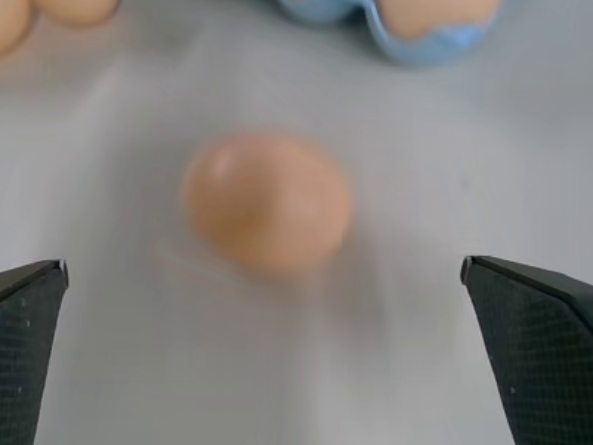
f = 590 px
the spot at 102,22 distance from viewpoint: 254 mm
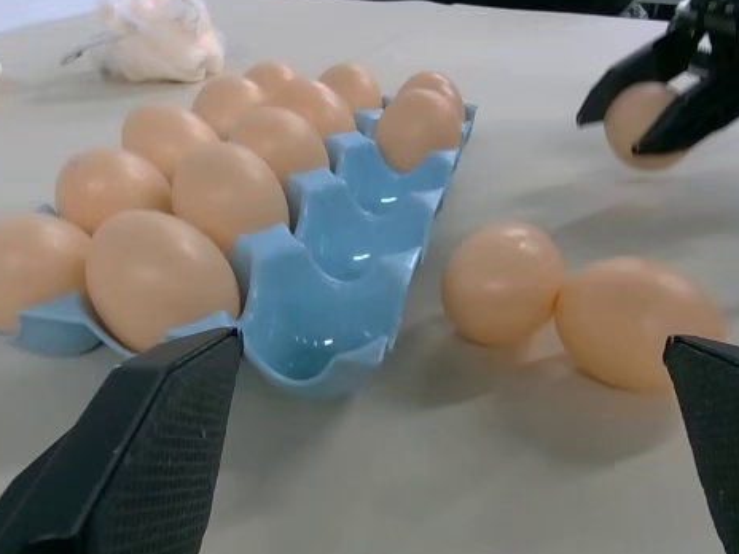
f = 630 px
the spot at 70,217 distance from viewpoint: 218 mm
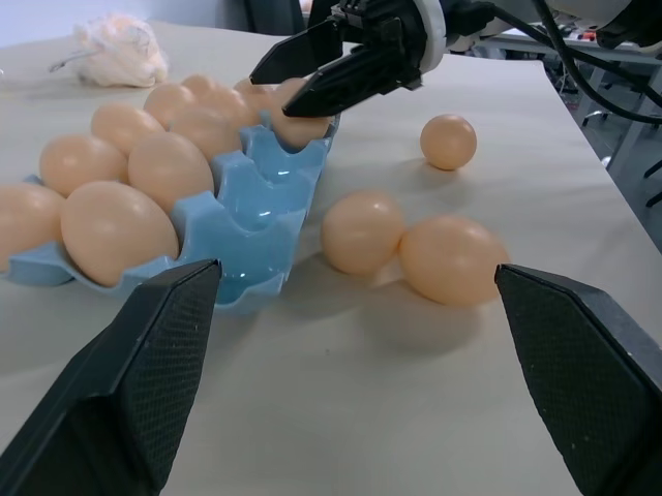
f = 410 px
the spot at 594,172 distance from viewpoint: 310 mm
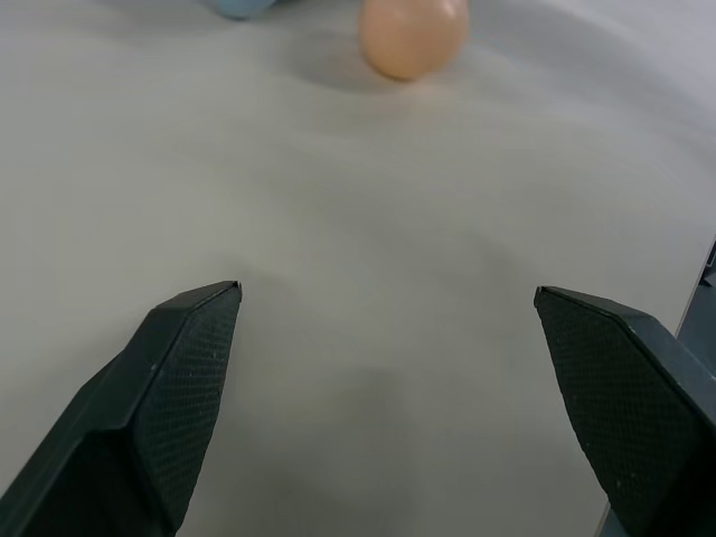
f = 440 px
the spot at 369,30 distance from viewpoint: 180 mm
